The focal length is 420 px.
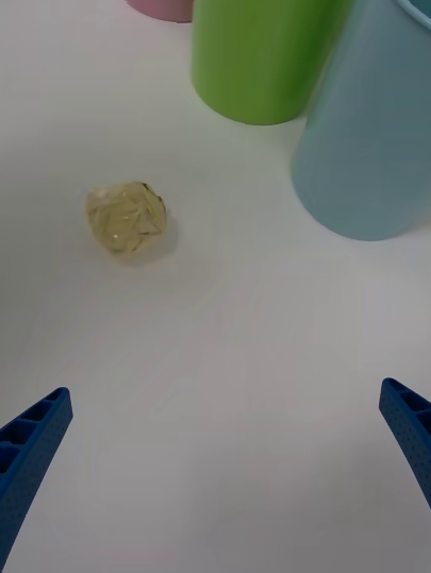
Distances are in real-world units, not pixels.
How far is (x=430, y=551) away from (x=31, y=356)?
35.9 cm

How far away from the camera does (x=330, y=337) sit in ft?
1.264

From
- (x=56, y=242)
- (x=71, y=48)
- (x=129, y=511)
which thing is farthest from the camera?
(x=71, y=48)

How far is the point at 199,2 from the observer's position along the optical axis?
0.389m

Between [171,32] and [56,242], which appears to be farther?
[171,32]

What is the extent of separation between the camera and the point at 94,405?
1.126 ft

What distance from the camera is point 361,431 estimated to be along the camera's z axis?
0.358m

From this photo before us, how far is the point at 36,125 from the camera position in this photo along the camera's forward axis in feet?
1.434

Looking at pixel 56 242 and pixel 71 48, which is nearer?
pixel 56 242

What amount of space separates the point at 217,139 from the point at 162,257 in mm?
155

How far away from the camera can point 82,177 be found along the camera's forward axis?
42.0cm

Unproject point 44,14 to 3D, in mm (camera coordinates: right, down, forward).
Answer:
(-207, -330, 497)

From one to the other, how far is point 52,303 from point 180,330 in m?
0.115

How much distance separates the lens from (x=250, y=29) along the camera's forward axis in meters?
0.369

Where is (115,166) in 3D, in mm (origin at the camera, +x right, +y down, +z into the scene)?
(-103, -124, 429)

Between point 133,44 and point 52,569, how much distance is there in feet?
1.741

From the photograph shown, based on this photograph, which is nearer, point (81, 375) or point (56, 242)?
point (81, 375)

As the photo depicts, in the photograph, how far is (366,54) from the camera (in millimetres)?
282

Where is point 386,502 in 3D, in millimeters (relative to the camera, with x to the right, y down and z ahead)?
(140, 176, 339)

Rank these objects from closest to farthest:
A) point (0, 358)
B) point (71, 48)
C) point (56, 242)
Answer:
1. point (0, 358)
2. point (56, 242)
3. point (71, 48)

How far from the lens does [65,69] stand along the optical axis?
46.9 cm

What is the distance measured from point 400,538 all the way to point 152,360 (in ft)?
0.804

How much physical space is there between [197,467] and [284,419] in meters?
0.082
